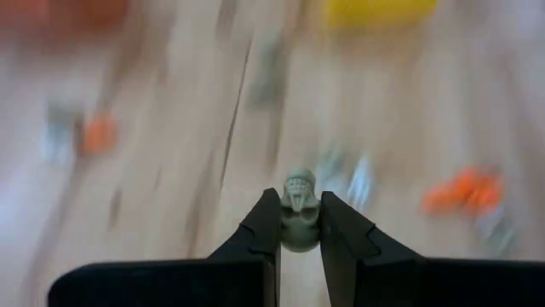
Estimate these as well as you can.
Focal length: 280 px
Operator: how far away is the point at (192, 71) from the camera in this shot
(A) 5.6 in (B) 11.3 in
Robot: (B)
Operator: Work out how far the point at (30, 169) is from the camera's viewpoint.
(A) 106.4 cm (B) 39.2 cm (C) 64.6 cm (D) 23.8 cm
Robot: (D)
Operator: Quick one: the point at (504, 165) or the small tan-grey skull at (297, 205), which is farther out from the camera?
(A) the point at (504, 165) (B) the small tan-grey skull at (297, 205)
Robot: (A)
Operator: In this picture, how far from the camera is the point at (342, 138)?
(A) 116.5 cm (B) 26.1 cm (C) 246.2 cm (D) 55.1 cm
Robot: (B)
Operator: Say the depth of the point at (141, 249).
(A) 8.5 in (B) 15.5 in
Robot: (A)
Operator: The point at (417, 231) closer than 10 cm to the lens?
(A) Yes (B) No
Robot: (B)
